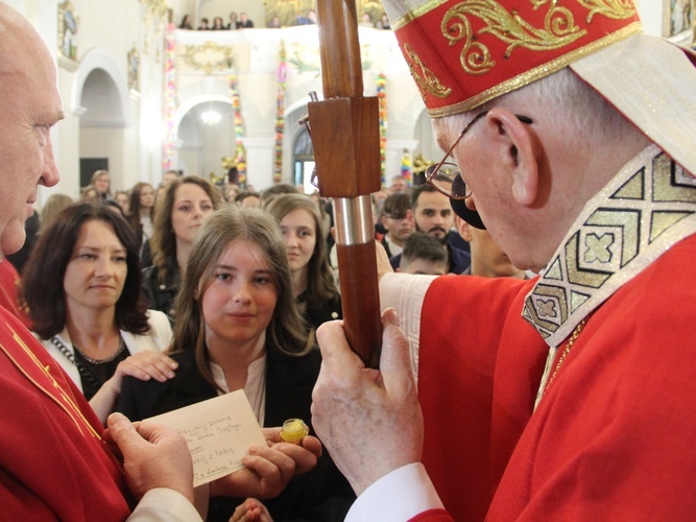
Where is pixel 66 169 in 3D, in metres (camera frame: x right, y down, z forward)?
(-4.36, -1.41, 10.46)

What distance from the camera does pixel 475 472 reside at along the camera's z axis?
4.97ft

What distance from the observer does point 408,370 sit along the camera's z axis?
117 cm

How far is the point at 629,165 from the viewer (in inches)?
36.3

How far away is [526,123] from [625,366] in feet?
1.31

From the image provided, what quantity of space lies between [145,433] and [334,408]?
512mm

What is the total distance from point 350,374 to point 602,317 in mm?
419

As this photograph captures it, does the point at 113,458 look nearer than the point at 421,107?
Yes

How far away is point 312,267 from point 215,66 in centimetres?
1635

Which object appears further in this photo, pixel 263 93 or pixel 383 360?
pixel 263 93

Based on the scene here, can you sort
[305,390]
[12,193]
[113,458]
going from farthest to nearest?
[305,390]
[113,458]
[12,193]

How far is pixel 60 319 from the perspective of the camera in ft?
8.21

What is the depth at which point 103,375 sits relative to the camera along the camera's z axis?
2.46 meters

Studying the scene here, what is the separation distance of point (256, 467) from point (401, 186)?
8388 mm

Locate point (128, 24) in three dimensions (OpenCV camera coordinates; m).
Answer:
(-4.49, -4.85, 13.82)

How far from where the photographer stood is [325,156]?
1087 millimetres

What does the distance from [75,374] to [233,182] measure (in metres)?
14.9

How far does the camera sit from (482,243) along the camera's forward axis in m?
2.66

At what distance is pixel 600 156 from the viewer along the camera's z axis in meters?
0.96

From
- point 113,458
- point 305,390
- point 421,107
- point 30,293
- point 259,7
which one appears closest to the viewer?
point 113,458

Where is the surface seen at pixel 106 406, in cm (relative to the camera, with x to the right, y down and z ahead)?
(-73, 44, 204)

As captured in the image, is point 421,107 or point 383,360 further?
point 421,107

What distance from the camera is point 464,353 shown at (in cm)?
158
